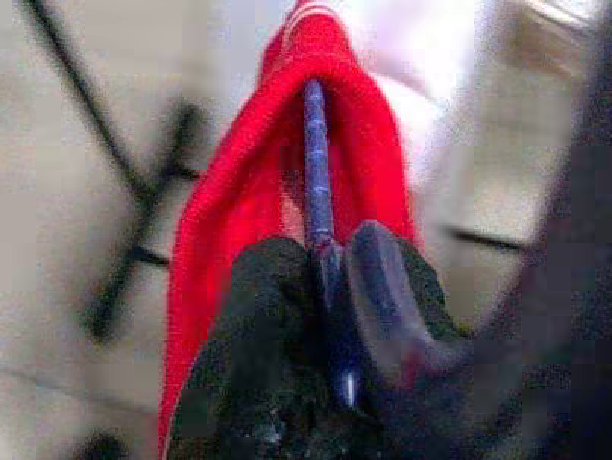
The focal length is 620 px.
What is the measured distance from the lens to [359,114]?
12.8 cm

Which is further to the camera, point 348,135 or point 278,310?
point 348,135

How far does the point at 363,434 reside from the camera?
0.215ft

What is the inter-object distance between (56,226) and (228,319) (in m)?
0.830

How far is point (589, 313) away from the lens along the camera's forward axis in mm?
55

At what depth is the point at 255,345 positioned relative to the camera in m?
0.065

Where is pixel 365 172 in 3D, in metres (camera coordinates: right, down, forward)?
(0.013, -0.012, 0.132)

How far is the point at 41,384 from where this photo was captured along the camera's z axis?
0.752 metres

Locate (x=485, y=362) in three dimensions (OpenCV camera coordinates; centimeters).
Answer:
(1.8, 1.3, 6.4)

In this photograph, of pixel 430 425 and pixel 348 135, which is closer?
pixel 430 425

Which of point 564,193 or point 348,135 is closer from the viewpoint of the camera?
point 564,193

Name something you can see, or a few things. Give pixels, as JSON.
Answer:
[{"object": "blue hanger", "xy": [315, 164]}]

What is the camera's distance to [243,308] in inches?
2.76

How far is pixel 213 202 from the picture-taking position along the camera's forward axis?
0.122 m

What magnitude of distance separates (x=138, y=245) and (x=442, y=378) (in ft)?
2.546

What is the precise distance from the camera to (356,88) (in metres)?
0.126
